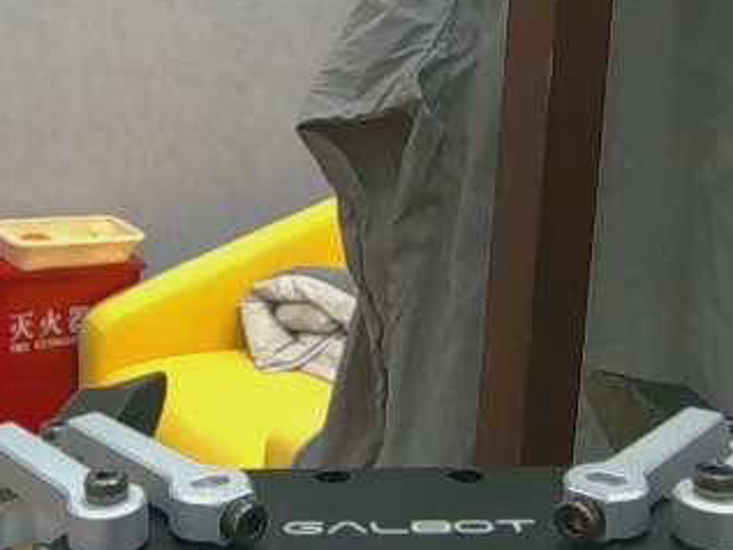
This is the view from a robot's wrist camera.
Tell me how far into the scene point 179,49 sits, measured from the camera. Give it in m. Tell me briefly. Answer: 1.87 m or so.
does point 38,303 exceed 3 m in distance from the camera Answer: No
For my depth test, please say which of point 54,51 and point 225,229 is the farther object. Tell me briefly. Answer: It's point 225,229.
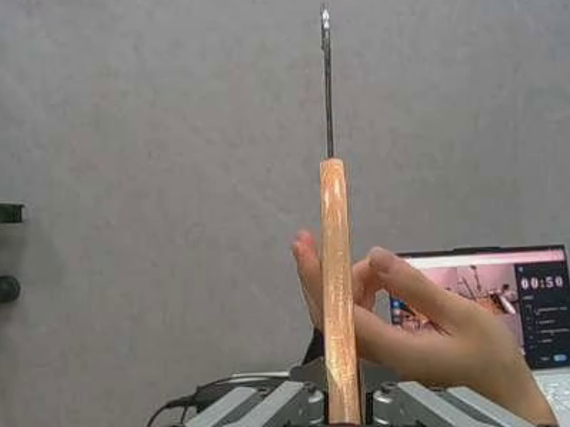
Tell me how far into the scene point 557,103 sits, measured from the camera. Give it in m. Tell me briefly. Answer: 1.17 m or so.
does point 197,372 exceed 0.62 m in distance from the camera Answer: Yes
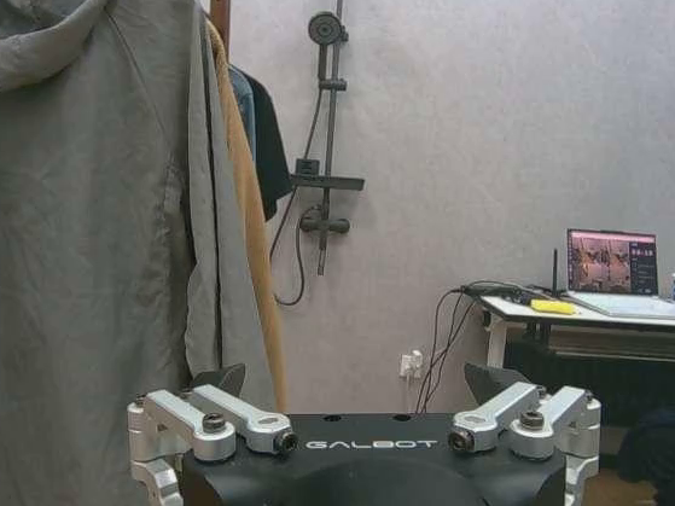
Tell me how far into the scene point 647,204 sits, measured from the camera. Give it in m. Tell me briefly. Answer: 1.89 m or so.
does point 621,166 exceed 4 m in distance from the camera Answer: No
